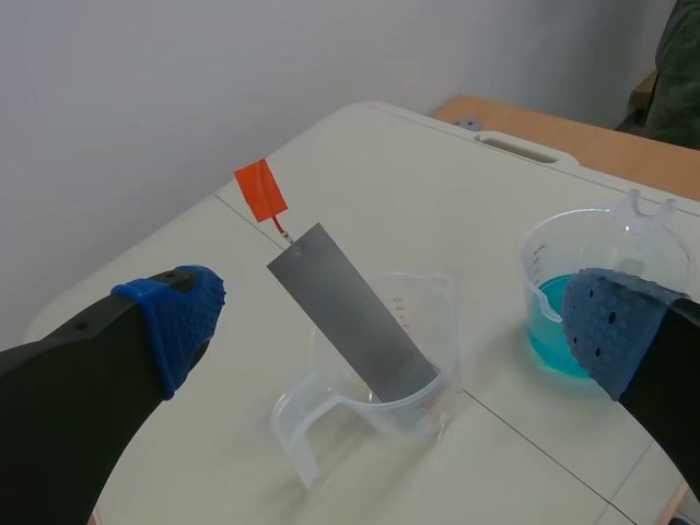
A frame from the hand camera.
Check which of pixel (177, 468) and pixel (219, 27) is farther from the camera.
pixel (219, 27)
Report the point-to-point distance between pixel (594, 458) and pixel (245, 124).
about 25.3 inches
Pixel (214, 185) is how far from pixel (634, 428)?
about 25.4 inches
Is the gap between the camera and pixel (214, 185) smaller than 58 inches? Answer yes or no.
yes
Which one is closer up, pixel (245, 124) or pixel (634, 428)?
pixel (634, 428)
What depth does the camera see pixel (594, 458) at?
about 10.3 inches
Please tell me the depth of pixel (427, 369) as seen from the camera.
about 11.8 inches
